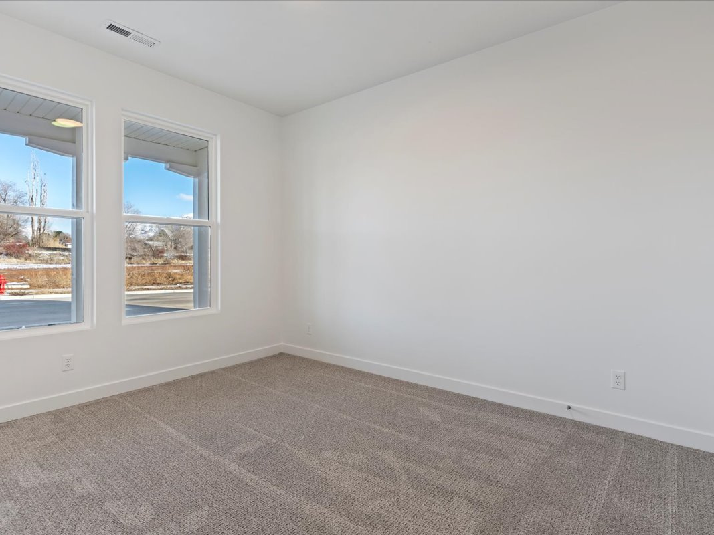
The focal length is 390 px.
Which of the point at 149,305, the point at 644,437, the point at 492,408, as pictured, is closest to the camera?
the point at 644,437

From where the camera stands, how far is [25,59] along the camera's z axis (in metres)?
2.91

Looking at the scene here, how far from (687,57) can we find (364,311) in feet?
10.2

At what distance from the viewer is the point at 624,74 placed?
2.54 metres

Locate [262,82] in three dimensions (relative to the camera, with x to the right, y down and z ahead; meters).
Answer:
(-0.91, -1.80, 3.84)

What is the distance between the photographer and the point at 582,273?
272cm

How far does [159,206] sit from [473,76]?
3.09 m

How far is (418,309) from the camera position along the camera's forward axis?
3601mm

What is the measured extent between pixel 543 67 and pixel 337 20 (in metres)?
1.55

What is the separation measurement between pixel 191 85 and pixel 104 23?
3.38 ft

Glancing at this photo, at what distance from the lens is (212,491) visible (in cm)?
197

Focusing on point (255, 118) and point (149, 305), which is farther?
point (255, 118)

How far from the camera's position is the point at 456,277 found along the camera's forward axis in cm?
335

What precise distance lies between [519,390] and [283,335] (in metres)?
2.80

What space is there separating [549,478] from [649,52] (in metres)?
2.68

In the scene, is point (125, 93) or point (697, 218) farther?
point (125, 93)

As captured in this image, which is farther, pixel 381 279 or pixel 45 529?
pixel 381 279

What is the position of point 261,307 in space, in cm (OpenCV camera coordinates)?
(-110, 46, 458)

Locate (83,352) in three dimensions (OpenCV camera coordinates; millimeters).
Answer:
(-2196, 686, 3213)

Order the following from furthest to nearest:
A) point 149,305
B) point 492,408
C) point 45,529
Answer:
point 149,305 > point 492,408 > point 45,529

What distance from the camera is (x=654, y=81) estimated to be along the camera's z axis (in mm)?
2436

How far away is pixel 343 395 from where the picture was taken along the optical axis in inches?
131

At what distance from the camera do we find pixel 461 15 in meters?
2.71
